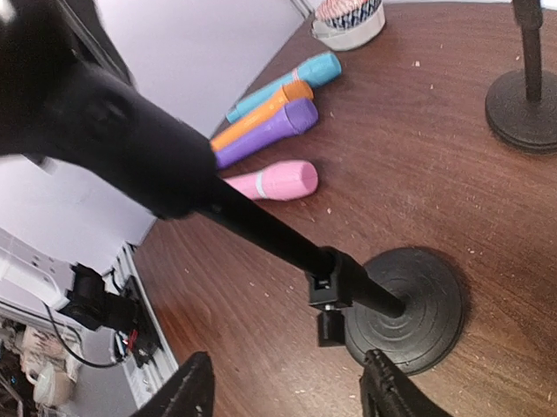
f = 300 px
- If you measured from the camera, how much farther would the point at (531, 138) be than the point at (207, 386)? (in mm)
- About 114mm.
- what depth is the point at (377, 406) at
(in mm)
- About 73mm.
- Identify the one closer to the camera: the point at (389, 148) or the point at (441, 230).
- The point at (441, 230).
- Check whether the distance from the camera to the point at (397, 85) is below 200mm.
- Nope.
